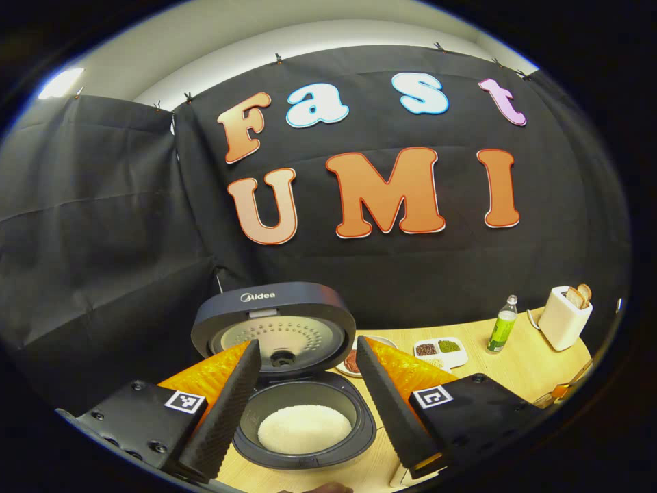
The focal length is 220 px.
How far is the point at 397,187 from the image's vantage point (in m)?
0.675

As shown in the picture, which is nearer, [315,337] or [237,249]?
[315,337]

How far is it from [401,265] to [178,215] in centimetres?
97.7

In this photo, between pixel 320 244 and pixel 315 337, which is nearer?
pixel 315 337

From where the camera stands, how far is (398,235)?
0.711m

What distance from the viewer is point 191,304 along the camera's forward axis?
81.0 cm

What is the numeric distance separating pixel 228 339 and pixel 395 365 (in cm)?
25.0

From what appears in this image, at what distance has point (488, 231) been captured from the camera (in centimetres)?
61.9

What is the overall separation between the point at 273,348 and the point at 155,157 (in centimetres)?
105.5

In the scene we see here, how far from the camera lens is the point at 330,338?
0.972 feet

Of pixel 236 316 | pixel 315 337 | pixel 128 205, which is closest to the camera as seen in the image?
pixel 236 316

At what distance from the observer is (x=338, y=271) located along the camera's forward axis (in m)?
0.802

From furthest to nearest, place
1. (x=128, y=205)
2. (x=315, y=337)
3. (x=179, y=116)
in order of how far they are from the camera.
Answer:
(x=179, y=116) > (x=128, y=205) > (x=315, y=337)

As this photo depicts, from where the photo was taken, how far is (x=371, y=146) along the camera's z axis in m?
0.671

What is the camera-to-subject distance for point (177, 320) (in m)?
0.703

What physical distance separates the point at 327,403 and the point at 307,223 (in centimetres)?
65.2

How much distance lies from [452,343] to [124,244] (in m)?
1.158

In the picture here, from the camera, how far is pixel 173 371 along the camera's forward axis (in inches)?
23.60

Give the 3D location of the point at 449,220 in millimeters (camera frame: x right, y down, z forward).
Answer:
(411, -97, 652)

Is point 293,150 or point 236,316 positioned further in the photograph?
point 293,150

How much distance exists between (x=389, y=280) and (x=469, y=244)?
0.329 metres

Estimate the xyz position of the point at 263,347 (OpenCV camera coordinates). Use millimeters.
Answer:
(-96, 177, 293)

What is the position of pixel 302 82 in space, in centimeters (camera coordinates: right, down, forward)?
(-7.7, -78.8, 67.4)
